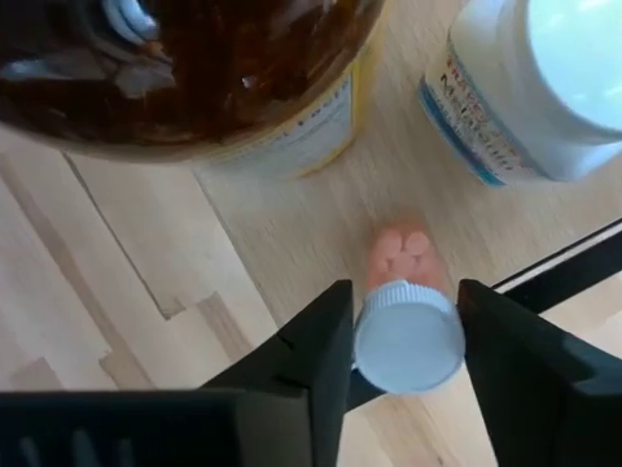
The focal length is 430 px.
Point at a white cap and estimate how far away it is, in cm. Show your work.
Pixel: (408, 330)
Edge pixels: (409, 283), (409, 392)
Apparent size = 392 - 283 = 109 px
True size ≈ 2.6 cm
Distance from the camera = focal length × true size / apparent size = 430 × 2.6 / 109 = 10.3 cm
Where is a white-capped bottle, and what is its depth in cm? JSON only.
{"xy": [561, 77], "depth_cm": 7.5}
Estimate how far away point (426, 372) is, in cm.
10.1
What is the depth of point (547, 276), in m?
0.13
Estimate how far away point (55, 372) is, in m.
0.30
